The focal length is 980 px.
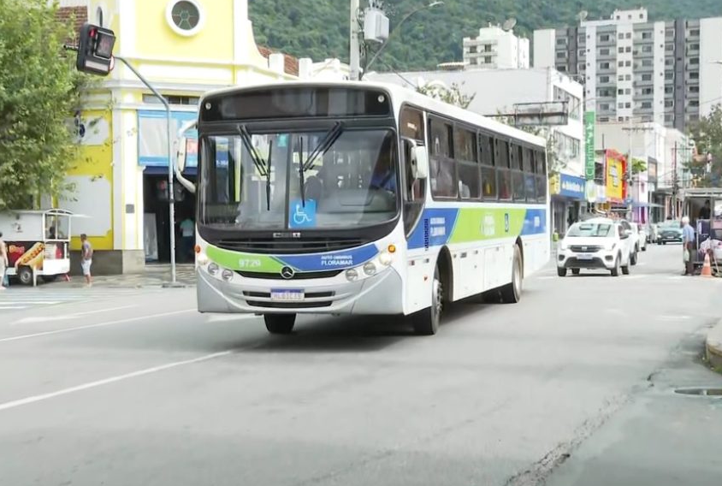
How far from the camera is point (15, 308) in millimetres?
21987

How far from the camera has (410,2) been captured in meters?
59.1

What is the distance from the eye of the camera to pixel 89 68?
20.4m

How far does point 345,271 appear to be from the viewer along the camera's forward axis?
11.5 m

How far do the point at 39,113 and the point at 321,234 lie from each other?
22.9 metres

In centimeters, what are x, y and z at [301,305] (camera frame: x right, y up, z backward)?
(-70, -73, -1160)

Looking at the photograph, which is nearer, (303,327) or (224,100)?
(224,100)

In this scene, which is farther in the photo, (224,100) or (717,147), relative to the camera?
(717,147)

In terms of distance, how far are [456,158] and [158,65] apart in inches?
917

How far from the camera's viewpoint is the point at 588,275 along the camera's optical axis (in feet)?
100

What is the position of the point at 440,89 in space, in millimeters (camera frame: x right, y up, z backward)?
(4404, 8545, -54485)

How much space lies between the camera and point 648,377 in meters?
10.1

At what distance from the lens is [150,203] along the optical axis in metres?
39.1

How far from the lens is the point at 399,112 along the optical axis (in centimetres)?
1193

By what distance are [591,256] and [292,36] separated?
30.5 metres

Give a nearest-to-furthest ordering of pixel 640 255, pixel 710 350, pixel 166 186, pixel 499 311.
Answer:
pixel 710 350, pixel 499 311, pixel 166 186, pixel 640 255

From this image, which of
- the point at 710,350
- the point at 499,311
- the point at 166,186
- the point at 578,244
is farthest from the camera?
the point at 166,186

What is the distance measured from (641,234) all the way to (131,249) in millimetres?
32030

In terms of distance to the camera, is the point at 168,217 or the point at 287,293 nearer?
the point at 287,293

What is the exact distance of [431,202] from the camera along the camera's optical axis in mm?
12952

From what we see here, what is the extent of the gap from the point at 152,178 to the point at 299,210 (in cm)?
2842

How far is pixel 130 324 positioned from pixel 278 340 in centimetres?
404

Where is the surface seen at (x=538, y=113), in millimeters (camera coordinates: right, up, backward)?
(9012, 6580, -49707)
